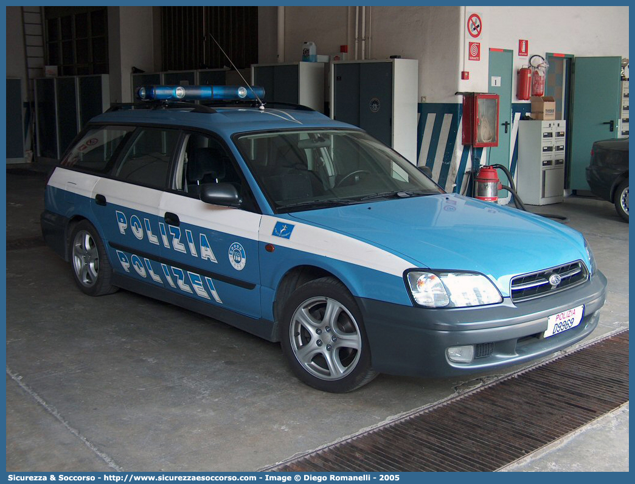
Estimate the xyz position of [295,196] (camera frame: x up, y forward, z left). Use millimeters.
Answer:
(275, 4438, 131)

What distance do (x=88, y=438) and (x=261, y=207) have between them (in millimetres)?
1605

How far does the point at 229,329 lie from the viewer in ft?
17.0

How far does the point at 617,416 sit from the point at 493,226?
3.95ft

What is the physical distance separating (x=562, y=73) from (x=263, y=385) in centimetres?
956

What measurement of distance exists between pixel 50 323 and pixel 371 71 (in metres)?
6.10

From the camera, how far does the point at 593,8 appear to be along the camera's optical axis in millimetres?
11922

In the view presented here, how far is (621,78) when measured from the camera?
11.8m

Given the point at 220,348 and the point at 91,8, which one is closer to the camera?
the point at 220,348

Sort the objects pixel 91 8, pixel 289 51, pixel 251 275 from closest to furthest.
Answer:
pixel 251 275, pixel 289 51, pixel 91 8

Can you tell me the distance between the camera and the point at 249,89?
6.15 metres

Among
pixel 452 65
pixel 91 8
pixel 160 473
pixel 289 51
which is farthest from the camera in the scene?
pixel 91 8

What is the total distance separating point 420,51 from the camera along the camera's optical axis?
10.1m

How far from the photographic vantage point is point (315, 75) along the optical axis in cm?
1094

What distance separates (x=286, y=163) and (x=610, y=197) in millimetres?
6740

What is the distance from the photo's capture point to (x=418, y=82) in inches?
404

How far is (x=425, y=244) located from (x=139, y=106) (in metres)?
3.17

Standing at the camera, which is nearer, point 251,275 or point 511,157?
point 251,275

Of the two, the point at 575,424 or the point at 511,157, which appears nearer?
the point at 575,424

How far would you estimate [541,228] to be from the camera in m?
4.31

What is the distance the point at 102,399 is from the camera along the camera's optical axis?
13.0 feet

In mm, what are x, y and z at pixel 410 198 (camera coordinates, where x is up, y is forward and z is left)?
(280, 4703, -597)

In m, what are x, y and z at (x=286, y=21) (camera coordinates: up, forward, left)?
(3.60, 11.91, 0.50)
